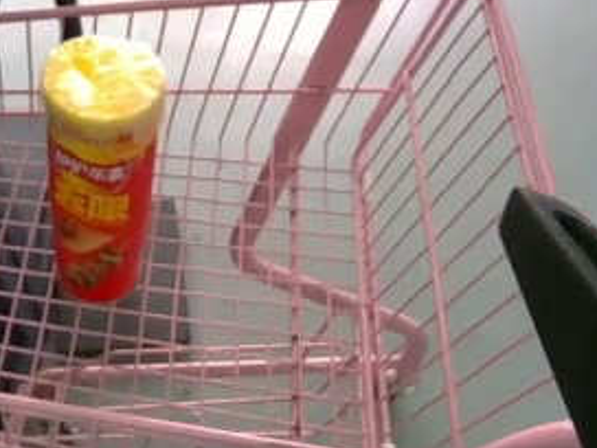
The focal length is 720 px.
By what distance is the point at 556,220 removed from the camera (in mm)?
118

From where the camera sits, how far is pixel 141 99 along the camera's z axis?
0.335m

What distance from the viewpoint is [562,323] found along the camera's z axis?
11.2 centimetres

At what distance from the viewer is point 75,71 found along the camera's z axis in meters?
0.336

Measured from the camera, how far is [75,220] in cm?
39.3

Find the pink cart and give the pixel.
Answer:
(192, 5)

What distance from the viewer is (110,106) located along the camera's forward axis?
327 millimetres
